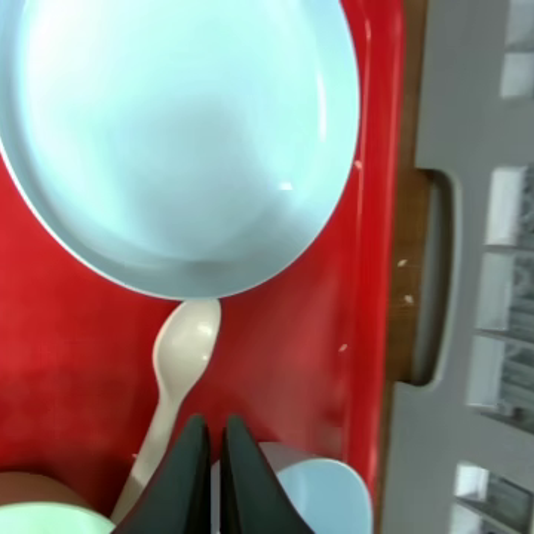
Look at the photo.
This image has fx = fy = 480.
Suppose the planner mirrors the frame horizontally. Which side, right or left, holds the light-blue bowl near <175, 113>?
Right.
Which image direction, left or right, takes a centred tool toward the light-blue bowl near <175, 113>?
Left.
